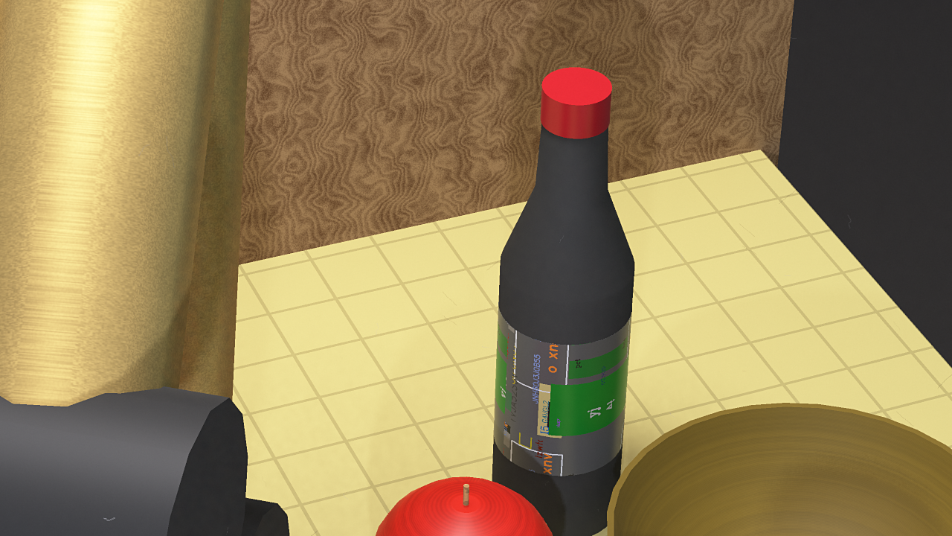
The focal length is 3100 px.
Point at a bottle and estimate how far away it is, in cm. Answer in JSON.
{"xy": [565, 319], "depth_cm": 135.7}
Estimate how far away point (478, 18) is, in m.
1.574
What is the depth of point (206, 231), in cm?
109.9
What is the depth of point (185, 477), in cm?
91.1
